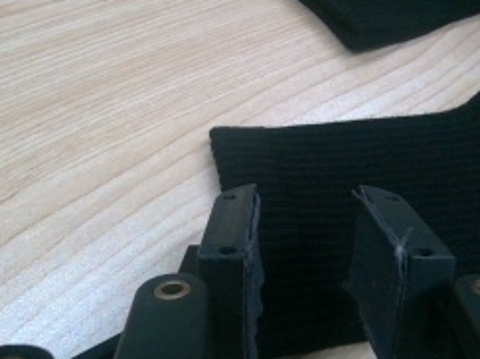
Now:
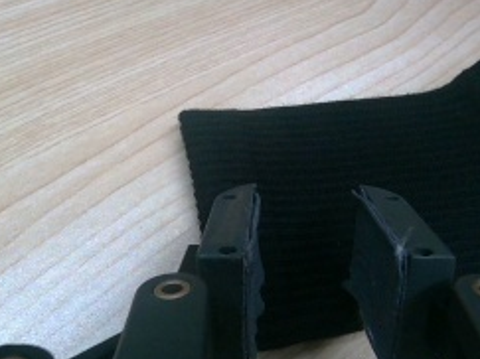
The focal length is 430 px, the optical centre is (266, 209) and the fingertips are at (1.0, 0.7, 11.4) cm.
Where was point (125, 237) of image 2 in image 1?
[158, 245]
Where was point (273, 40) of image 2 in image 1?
[297, 60]
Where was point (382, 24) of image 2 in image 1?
[400, 46]
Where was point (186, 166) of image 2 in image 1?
[216, 180]
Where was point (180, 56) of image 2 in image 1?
[209, 75]
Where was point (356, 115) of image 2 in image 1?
[376, 133]
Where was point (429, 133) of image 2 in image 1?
[446, 151]
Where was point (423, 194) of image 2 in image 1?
[440, 209]
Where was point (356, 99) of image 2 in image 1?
[376, 118]
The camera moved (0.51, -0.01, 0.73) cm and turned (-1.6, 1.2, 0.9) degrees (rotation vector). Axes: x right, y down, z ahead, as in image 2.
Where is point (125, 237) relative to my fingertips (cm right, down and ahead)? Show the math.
In image 1: (158, 245)
Lens distortion: small
With the camera's turn undone = (158, 245) rotated by (1.6, -1.2, -0.9) degrees = (149, 235)
Disparity in x = 149 − 125 = 24 px
Pixels from centre = 149 − 266 = -117 px
Depth = (focal length × move right − pixels from centre × move ahead) / disparity = (430 × 0.51 − (-117) × 0.73) / 24 = (219.3 − (-85.41)) / 24 = 304.71 / 24 = 12.7 cm
Right of the camera = (x − centre x) × depth / focal length = (125 − 266) × 12.7 / 430 = -4.2 cm
Down from the camera = (y − centre y) × depth / focal length = (237 − 209) × 12.7 / 430 = 0.8 cm
From the fingertips = (right, down, depth) − fingertips = (-4.2, 0.8, 12.7) − (1.0, 0.7, 11.4) = (-5.2, 0.1, 1.3) cm
If I closed now, would that point be between the fingertips? no
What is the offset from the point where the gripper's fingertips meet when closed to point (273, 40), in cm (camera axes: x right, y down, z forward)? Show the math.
In image 1: (297, 60)
Lens distortion: small
With the camera's turn undone = (297, 60) rotated by (1.6, -1.2, -0.9) degrees = (286, 46)
Disparity in x = 286 − 273 = 13 px
Pixels from centre = 286 − 266 = 20 px
Depth = (focal length × move right − pixels from centre × move ahead) / disparity = (430 × 0.51 − 20 × 0.73) / 13 = (219.3 − 14.6) / 13 = 204.7 / 13 = 15.7 cm
Right of the camera = (x − centre x) × depth / focal length = (273 − 266) × 15.7 / 430 = 0.3 cm
Down from the camera = (y − centre y) × depth / focal length = (40 − 209) × 15.7 / 430 = -6.2 cm
From the fingertips = (right, down, depth) − fingertips = (0.3, -6.2, 15.7) − (1.0, 0.7, 11.4) = (-0.7, -6.9, 4.3) cm
If I closed now, would that point be between the fingertips? no
